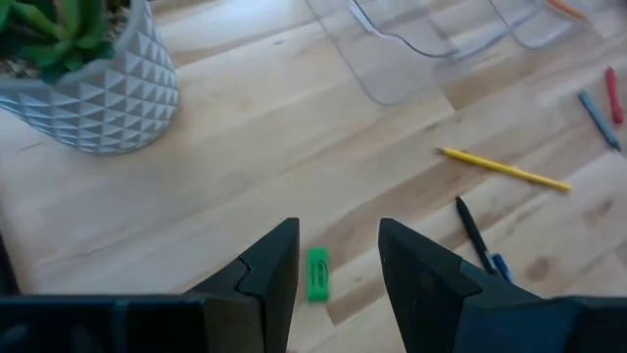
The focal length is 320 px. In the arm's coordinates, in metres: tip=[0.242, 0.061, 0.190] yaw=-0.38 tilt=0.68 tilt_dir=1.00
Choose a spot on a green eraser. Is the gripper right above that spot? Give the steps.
Green eraser: pixel (316, 253)
Spot straight below the gripper: (294, 265)
Offset right in the image ≈ 0.021 m
Offset up in the image ≈ 0.012 m
Image right, in the arm's axes = (cos(yaw), sin(yaw)) = (cos(-0.38), sin(-0.38)) = (0.929, -0.371)
Image up, in the arm's axes = (-sin(yaw), cos(yaw)) = (0.371, 0.929)
Move = offset right * image right + offset up * image up = 0.021 * (0.929, -0.371) + 0.012 * (0.371, 0.929) = (0.024, 0.003) m
New position = tip + move = (0.242, 0.061) + (0.024, 0.003) = (0.266, 0.064) m
Length of the move = sqrt(0.024^2 + 0.003^2) = 0.024 m
Lined up (within 0.02 m)? 0.024 >= 0.02, so no
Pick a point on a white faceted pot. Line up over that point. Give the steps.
White faceted pot: pixel (105, 111)
Spot straight below the gripper: (294, 265)
Offset right in the image ≈ -0.149 m
Offset up in the image ≈ 0.103 m
Image right, in the arm's axes = (cos(yaw), sin(yaw)) = (cos(-0.38), sin(-0.38)) = (0.929, -0.371)
Image up, in the arm's axes = (-sin(yaw), cos(yaw)) = (0.371, 0.929)
Move = offset right * image right + offset up * image up = -0.149 * (0.929, -0.371) + 0.103 * (0.371, 0.929) = (-0.100, 0.151) m
New position = tip + move = (0.242, 0.061) + (-0.100, 0.151) = (0.142, 0.212) m
Length of the move = sqrt((-0.100)^2 + 0.151^2) = 0.181 m
Lined up before moving (within 0.02 m)? 0.181 >= 0.02, so no
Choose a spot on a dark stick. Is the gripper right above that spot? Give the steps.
Dark stick: pixel (462, 209)
Spot straight below the gripper: (294, 265)
Offset right in the image ≈ 0.179 m
Offset up in the image ≈ 0.059 m
Image right, in the arm's axes = (cos(yaw), sin(yaw)) = (cos(-0.38), sin(-0.38)) = (0.929, -0.371)
Image up, in the arm's axes = (-sin(yaw), cos(yaw)) = (0.371, 0.929)
Move = offset right * image right + offset up * image up = 0.179 * (0.929, -0.371) + 0.059 * (0.371, 0.929) = (0.188, -0.012) m
New position = tip + move = (0.242, 0.061) + (0.188, -0.012) = (0.430, 0.049) m
Length of the move = sqrt(0.188^2 + (-0.012)^2) = 0.188 m
Lined up (within 0.02 m)? 0.188 >= 0.02, so no
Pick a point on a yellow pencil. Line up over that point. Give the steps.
Yellow pencil: pixel (454, 153)
Spot straight below the gripper: (294, 265)
Offset right in the image ≈ 0.177 m
Offset up in the image ≈ 0.122 m
Image right, in the arm's axes = (cos(yaw), sin(yaw)) = (cos(-0.38), sin(-0.38)) = (0.929, -0.371)
Image up, in the arm's axes = (-sin(yaw), cos(yaw)) = (0.371, 0.929)
Move = offset right * image right + offset up * image up = 0.177 * (0.929, -0.371) + 0.122 * (0.371, 0.929) = (0.210, 0.048) m
New position = tip + move = (0.242, 0.061) + (0.210, 0.048) = (0.452, 0.109) m
Length of the move = sqrt(0.210^2 + 0.048^2) = 0.215 m
Lined up before moving (within 0.02 m)? 0.215 >= 0.02, so no
